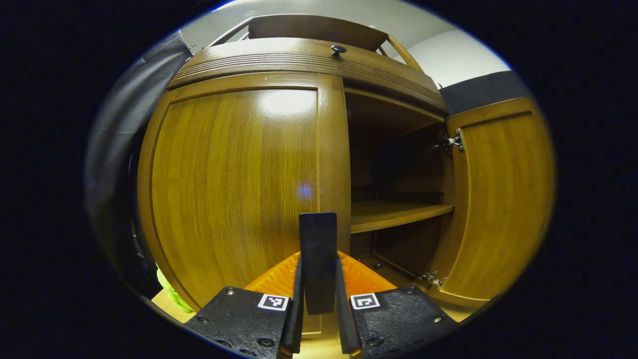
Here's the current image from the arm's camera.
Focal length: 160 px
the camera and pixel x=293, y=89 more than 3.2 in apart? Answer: yes
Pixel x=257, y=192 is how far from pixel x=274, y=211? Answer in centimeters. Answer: around 2.7 cm
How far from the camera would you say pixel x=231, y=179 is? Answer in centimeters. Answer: around 14.1 cm
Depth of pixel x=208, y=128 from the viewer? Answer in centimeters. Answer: around 13.4 cm
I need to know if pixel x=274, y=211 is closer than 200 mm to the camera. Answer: yes
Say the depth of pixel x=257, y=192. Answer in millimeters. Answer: around 147 mm
